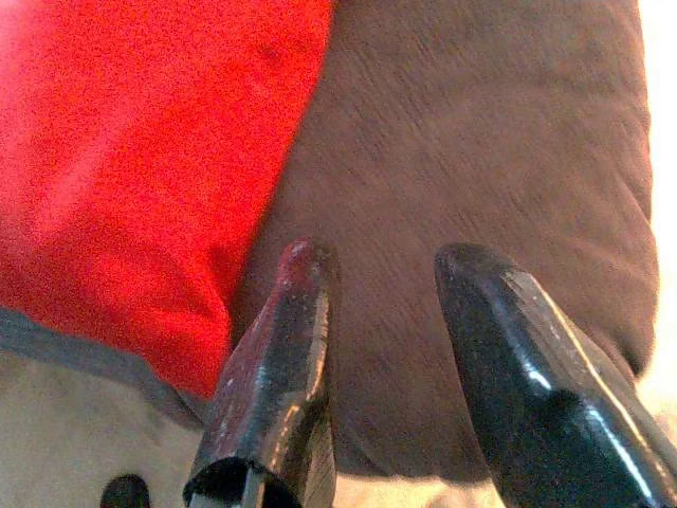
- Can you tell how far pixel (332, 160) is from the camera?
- Pixel (332, 160) lies at roughly 14.7 cm from the camera.
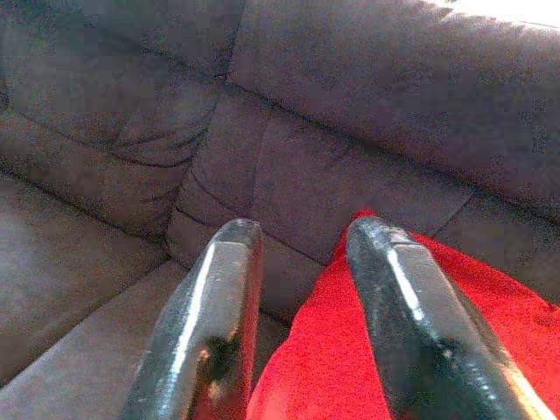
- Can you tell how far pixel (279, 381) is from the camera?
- Pixel (279, 381) lies at roughly 37.5 cm from the camera.
